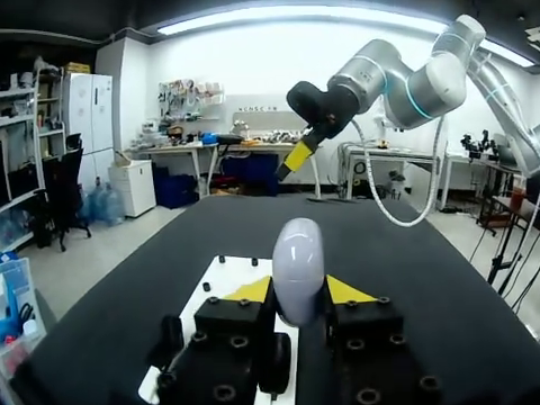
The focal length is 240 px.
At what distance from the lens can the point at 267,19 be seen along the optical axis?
2637 mm

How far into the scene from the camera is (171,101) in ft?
10.53

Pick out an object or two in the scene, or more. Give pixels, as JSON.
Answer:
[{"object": "case", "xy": [298, 266]}]

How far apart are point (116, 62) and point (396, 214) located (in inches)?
158.54

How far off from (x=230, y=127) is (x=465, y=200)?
3.71 metres

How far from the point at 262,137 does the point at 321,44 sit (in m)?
1.54

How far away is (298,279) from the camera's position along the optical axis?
0.10 meters

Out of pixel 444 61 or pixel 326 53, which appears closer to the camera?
pixel 444 61

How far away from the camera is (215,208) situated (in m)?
0.70

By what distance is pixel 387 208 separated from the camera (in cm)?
66.0

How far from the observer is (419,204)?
2.71 meters

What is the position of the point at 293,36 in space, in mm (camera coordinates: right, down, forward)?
(244, -2276, 2682)

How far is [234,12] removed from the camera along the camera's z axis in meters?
2.21

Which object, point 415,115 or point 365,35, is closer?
point 415,115

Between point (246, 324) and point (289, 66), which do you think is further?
point (289, 66)

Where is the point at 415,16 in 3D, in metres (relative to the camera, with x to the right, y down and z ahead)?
(1.679, -2.266, 1.791)

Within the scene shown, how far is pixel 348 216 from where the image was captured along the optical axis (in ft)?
2.03

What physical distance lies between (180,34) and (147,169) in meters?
2.29
